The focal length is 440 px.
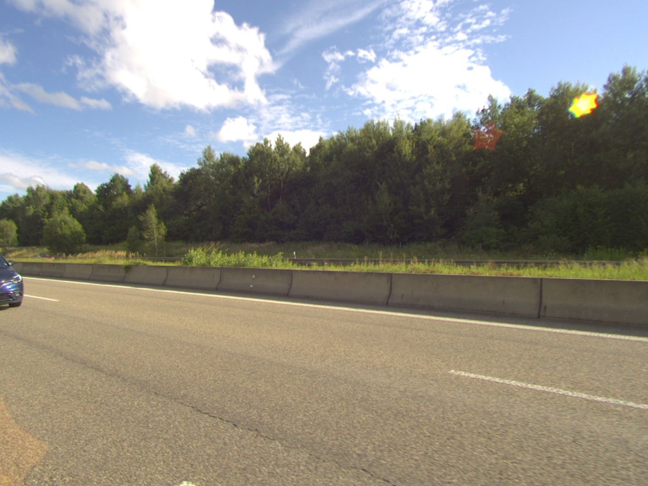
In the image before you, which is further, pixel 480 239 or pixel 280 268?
pixel 480 239

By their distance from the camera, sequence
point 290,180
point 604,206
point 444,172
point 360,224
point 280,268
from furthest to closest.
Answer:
point 290,180, point 360,224, point 444,172, point 604,206, point 280,268

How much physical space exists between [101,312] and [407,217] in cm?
4131

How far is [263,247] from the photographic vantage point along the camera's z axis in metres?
56.0

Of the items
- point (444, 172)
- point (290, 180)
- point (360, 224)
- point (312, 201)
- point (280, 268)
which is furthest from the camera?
point (290, 180)

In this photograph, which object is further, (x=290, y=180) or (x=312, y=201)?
(x=290, y=180)

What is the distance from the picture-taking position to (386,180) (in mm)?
53018

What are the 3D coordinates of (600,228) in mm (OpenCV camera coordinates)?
(21236, -1066, 34785)

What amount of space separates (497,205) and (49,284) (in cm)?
4145

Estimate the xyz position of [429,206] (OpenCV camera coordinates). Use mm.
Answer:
(11607, -3862, 48731)

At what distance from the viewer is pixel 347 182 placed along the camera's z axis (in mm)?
56367

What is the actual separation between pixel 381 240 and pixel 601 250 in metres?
19.8

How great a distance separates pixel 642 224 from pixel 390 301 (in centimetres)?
3151

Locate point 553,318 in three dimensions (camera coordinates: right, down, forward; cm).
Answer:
(453, 146, 889)

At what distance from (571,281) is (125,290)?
15121 millimetres

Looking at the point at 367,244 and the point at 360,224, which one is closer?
the point at 367,244

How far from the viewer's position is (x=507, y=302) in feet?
31.4

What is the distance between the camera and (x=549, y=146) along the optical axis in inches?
1696

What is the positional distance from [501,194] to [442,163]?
7.25m

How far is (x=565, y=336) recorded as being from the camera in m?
7.46

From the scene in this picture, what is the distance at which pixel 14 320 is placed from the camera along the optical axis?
979 centimetres

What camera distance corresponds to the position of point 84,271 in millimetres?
22515

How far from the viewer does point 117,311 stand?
10.8 meters
